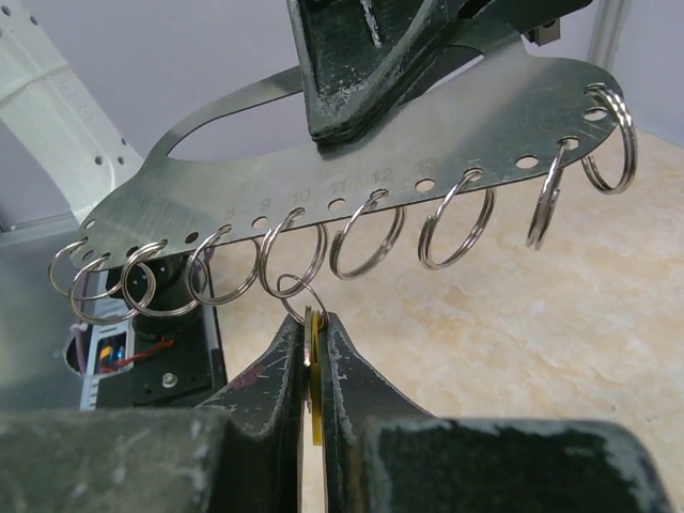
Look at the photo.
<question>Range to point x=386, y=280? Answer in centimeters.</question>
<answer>51.4</answer>
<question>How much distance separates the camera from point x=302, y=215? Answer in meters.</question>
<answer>0.107</answer>
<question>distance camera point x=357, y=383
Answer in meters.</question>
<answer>0.089</answer>
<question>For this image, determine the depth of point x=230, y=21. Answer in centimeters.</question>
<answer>60.8</answer>
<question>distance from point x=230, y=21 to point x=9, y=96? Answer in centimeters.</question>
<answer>36.3</answer>
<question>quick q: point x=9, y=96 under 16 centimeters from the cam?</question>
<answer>no</answer>
